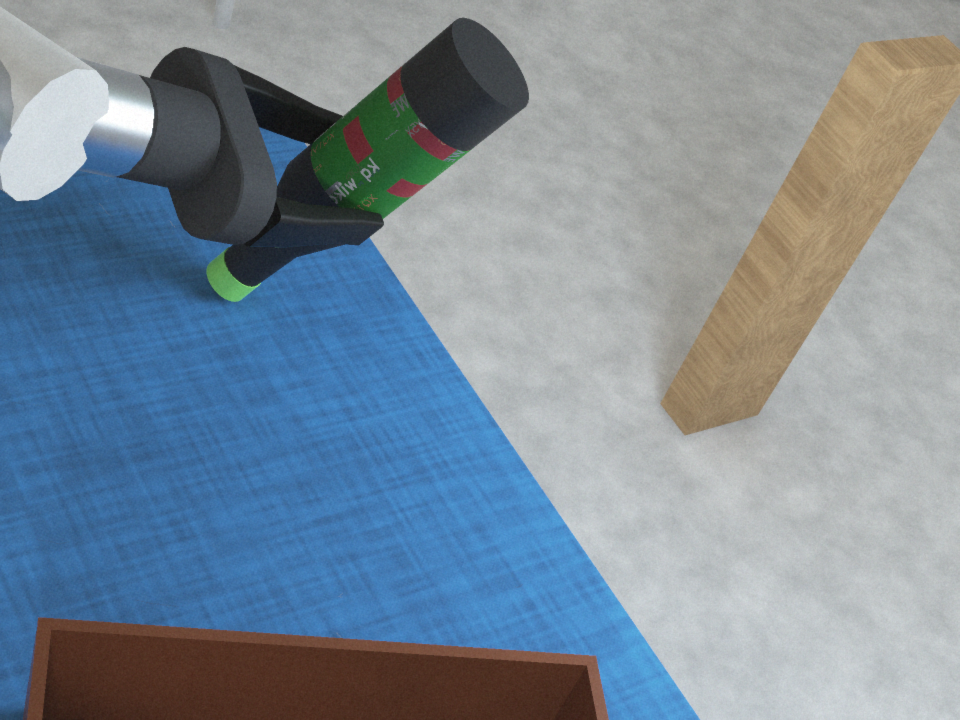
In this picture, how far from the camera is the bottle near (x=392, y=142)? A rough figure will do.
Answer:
80 centimeters
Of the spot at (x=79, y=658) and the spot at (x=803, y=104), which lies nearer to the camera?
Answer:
the spot at (x=79, y=658)
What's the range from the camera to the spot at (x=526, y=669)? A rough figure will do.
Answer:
70 centimeters
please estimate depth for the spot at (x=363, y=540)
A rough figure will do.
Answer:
81 centimeters
